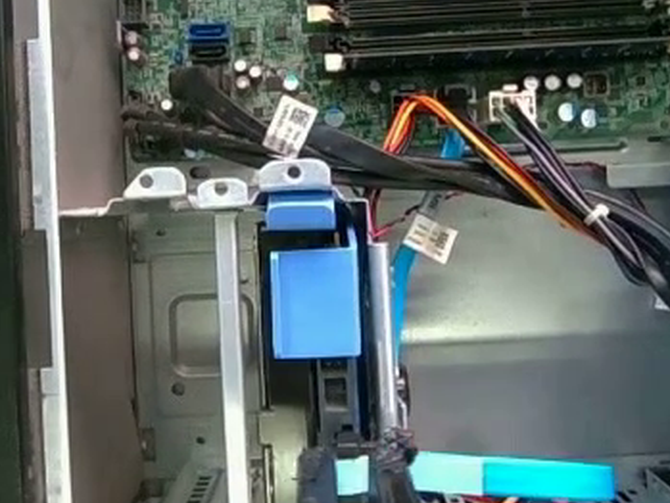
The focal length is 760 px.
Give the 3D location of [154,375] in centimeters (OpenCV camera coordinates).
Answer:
(-8.0, 5.4, 34.0)

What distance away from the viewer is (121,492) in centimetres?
29.8

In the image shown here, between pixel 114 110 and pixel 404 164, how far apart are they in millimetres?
126

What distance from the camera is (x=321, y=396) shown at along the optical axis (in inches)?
7.54

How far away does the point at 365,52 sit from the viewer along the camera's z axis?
0.305 meters

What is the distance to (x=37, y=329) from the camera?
0.173m

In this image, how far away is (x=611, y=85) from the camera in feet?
1.055

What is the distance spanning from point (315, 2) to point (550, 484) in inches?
8.21

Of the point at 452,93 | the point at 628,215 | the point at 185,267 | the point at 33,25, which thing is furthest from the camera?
the point at 185,267

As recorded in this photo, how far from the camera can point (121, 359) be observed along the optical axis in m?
0.318

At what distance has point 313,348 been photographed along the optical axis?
0.611 ft

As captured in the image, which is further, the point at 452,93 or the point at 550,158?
the point at 452,93

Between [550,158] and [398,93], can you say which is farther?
[398,93]

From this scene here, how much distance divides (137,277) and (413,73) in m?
0.151

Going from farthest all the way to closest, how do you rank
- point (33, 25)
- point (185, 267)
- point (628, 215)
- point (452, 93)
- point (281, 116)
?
point (185, 267) > point (452, 93) > point (628, 215) > point (281, 116) > point (33, 25)

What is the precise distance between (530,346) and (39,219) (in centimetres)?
23.8

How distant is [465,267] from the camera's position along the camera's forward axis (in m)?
0.344

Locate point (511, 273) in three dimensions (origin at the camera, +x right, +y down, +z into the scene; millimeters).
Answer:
(79, 9, 345)

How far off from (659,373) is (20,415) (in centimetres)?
27.9

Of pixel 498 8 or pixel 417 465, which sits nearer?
pixel 417 465

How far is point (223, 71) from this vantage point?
31.8 cm

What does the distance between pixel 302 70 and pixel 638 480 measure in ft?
0.748

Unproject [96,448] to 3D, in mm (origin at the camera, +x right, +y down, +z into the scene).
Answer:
(-84, 69, 271)
